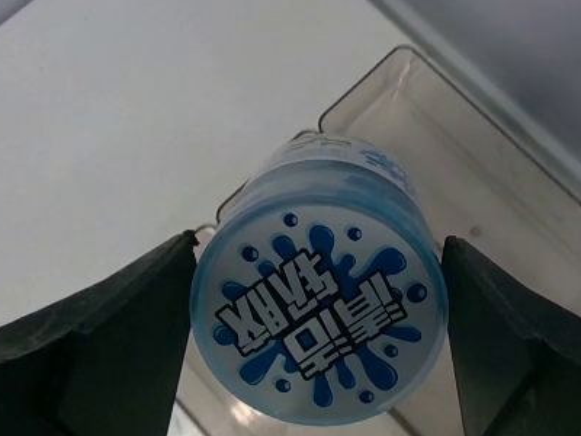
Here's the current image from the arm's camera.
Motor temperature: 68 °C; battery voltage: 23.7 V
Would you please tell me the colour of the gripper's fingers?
Black or dark grey
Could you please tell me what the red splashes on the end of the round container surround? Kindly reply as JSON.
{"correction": "The splashes are blue, not red.", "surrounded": "large white lettering with dark outlines"}
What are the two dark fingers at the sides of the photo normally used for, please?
Gripping and holding objects
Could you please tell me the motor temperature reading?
68 °C
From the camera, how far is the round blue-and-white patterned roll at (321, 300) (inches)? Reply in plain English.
The z-distance from the camera to the round blue-and-white patterned roll at (321, 300) is 5.4 inches.
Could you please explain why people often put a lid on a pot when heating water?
A lid keeps the heat in, so the water boils sooner.
